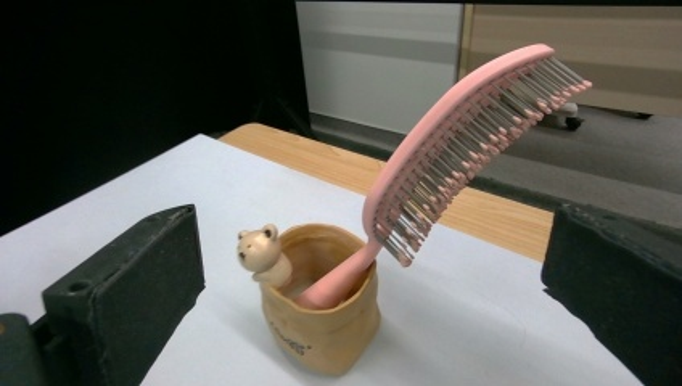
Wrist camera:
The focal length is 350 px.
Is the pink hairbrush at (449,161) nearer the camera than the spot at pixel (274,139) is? yes
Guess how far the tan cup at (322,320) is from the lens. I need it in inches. approximately 7.7 in
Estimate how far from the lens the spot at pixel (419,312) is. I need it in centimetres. approximately 27.1 cm
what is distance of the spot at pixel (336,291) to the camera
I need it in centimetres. approximately 21.7 cm
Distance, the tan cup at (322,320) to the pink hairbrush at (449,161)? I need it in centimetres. approximately 11.1 cm
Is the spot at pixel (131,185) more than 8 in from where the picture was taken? yes
